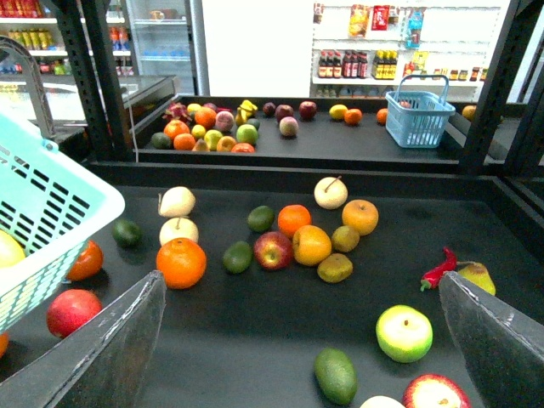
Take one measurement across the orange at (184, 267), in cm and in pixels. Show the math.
True span ≈ 9.7 cm
Opposite edges: (170, 240), (193, 284)
Apparent span = √((193 - 170)² + (284 - 240)²) = 50 px
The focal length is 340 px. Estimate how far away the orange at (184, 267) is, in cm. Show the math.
Depth = focal length · true span / apparent span = 340 · 9.7 / 50 = 66.0 cm
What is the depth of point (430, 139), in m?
1.33
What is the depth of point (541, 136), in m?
0.92
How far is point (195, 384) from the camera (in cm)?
50.8
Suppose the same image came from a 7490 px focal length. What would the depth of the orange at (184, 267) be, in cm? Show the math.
Depth = focal length · true span / apparent span = 7490 · 9.7 / 50 = 1453.1 cm
